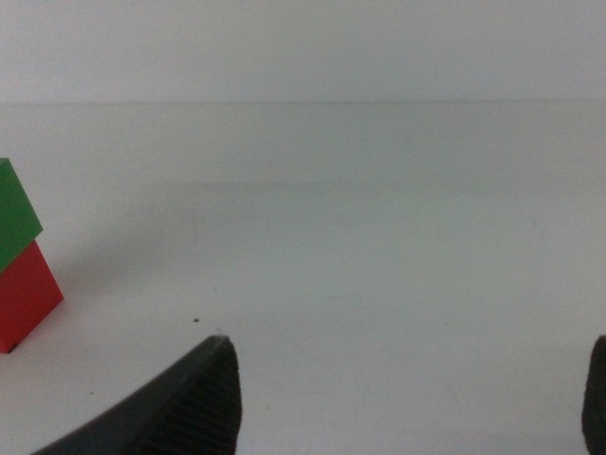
Distance from the claw tips to the red cube is estimated at three hundred twelve millimetres.
